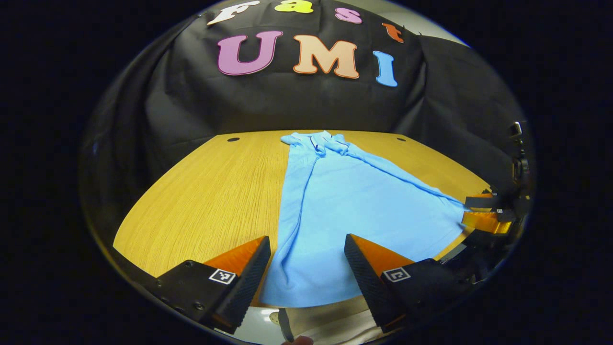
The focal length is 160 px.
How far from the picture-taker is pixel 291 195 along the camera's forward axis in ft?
0.806

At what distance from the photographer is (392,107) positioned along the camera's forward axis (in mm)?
692

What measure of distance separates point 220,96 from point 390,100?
888 millimetres

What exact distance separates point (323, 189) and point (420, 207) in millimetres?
182

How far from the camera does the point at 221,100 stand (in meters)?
0.559

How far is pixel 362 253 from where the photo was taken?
0.103 m

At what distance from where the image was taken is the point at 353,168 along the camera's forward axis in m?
0.339

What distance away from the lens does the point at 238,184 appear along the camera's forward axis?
27.9 centimetres

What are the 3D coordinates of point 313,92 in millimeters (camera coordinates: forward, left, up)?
(619, -31, 451)

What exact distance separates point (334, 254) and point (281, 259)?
0.199 feet

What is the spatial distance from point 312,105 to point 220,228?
69.0 centimetres

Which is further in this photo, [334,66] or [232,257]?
[334,66]

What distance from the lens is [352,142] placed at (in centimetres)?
53.8

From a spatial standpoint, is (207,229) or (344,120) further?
(344,120)

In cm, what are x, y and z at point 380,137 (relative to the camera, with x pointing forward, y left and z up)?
(64.1, -34.7, 20.9)

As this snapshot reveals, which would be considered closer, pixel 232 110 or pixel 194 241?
pixel 194 241

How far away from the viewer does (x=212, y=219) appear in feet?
0.625
